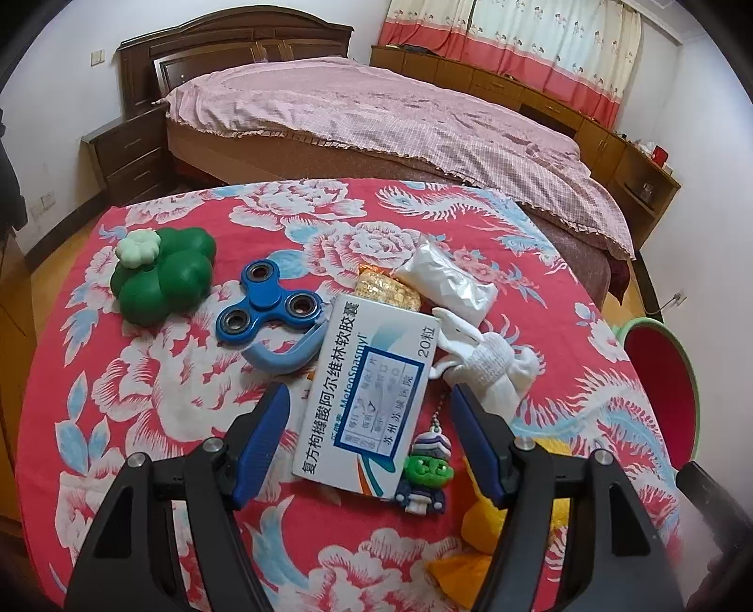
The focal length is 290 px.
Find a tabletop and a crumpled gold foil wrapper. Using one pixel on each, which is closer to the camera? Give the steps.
Tabletop: pixel (140, 423), depth ~ 12.2 cm
Crumpled gold foil wrapper: pixel (386, 290), depth ~ 18.8 cm
Depths: 12.2 < 18.8
Closer to the camera: tabletop
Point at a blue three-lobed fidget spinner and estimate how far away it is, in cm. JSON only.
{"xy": [268, 301], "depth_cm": 18.0}
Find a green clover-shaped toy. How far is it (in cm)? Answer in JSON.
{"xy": [162, 275], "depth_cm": 16.0}
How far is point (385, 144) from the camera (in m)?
0.653
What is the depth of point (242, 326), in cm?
16.9
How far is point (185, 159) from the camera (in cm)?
101.3
